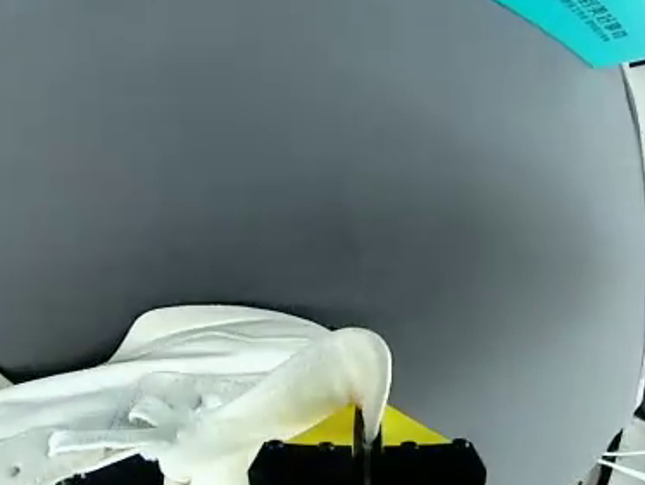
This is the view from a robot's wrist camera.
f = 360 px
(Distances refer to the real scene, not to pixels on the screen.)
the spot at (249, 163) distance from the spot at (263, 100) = 3.8 centimetres
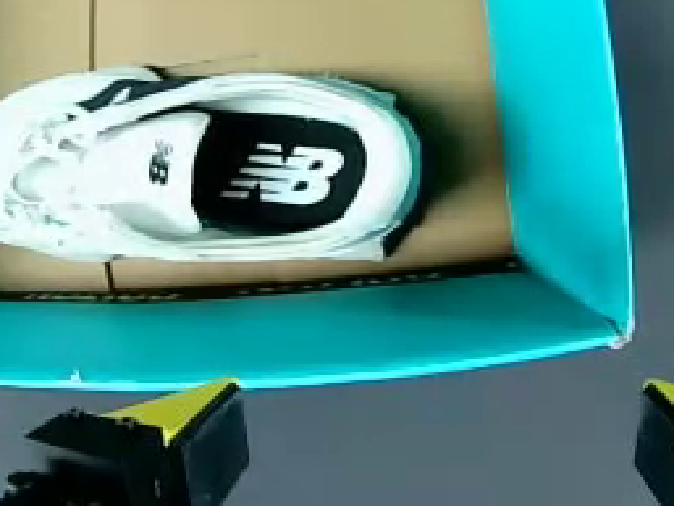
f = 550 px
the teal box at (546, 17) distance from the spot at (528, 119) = 5.9 centimetres
